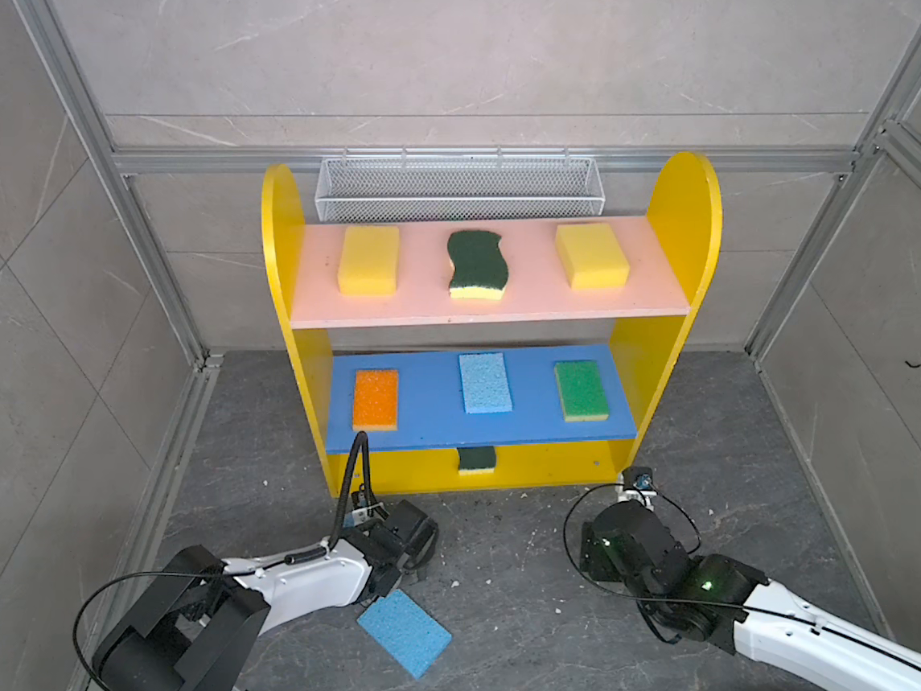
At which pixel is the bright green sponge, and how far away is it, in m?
(582, 395), 0.944 m
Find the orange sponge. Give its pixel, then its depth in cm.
(376, 392), 94.7 cm
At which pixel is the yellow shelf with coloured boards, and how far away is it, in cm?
(486, 355), 100.8 cm
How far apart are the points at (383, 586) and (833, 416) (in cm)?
90.4
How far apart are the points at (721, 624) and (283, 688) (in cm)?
58.9
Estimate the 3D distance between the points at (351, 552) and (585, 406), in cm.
45.3
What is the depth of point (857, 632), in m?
0.50
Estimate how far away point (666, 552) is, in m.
0.61
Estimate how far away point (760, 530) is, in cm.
97.8
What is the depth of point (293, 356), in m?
0.74
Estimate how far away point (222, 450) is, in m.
1.08
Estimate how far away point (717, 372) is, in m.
1.21
